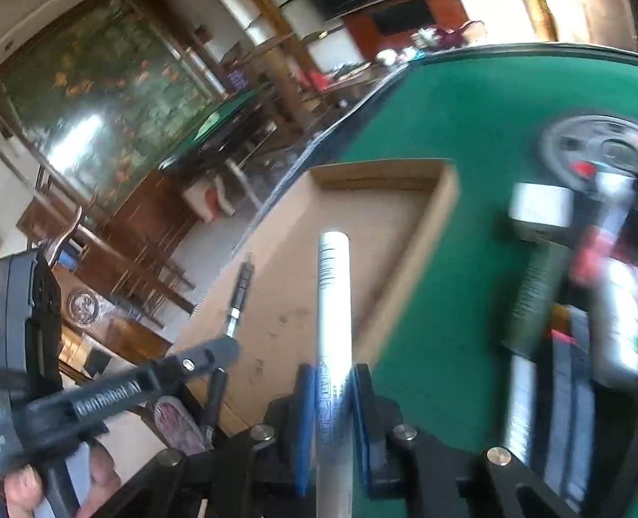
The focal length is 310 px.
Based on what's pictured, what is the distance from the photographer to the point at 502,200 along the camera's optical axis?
0.722 ft

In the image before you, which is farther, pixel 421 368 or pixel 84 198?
pixel 84 198

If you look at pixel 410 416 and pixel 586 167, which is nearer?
pixel 410 416

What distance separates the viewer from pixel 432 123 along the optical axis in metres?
0.357

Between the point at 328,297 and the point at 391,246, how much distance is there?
5.38 inches

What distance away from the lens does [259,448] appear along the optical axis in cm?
6.8

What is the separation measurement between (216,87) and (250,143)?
1.741 metres

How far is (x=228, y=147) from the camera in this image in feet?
4.903

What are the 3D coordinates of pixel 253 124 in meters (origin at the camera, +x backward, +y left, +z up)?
(-1.558, 0.359, 0.734)

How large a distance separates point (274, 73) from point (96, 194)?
2.019 meters

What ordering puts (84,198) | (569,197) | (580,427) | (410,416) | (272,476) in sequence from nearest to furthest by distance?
(272,476), (580,427), (410,416), (569,197), (84,198)

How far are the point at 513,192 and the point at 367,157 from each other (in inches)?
7.86

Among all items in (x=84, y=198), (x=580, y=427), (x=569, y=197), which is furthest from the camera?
(x=84, y=198)

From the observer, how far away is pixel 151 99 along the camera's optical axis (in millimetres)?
2331

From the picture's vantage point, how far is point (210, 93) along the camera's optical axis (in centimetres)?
270.6

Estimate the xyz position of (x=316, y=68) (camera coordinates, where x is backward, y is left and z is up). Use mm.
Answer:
(-2408, 35, 1716)

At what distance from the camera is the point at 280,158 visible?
54.18 inches

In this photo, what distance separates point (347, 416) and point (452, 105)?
41.7 centimetres

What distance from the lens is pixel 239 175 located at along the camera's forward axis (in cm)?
180.4

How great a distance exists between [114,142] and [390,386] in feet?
9.772

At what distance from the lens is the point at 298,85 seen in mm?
1202

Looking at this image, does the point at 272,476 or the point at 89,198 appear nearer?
the point at 272,476

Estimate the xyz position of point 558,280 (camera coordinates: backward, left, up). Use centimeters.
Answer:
(-15.5, -15.1, -1.0)
